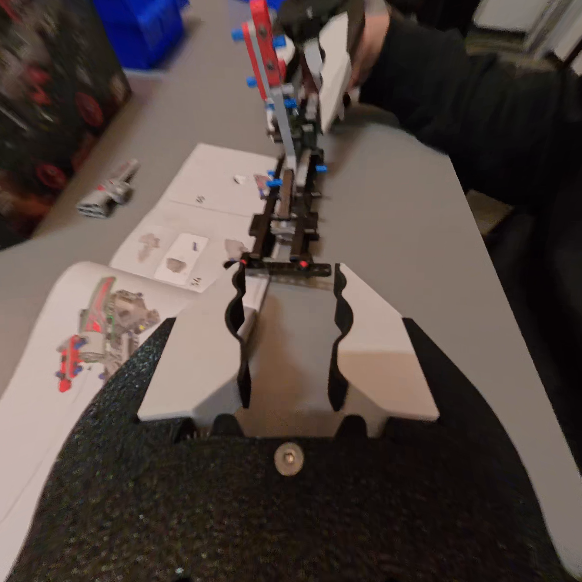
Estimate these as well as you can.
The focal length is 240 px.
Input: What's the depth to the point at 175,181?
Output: The point at 175,181 is at a depth of 10.2 inches.
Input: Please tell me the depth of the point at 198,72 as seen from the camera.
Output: The point at 198,72 lies at roughly 14.7 inches from the camera.
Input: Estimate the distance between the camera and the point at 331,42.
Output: The camera is separated from the point at 331,42 by 8.5 inches.
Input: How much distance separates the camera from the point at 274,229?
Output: The z-distance from the camera to the point at 274,229 is 8.0 inches.
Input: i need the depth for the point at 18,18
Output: The depth of the point at 18,18 is 7.6 inches.
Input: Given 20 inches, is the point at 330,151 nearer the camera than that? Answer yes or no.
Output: yes
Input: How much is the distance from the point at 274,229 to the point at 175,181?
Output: The point at 274,229 and the point at 175,181 sit about 5.4 inches from each other.
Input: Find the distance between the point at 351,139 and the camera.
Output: The point at 351,139 has a depth from the camera of 12.4 inches.
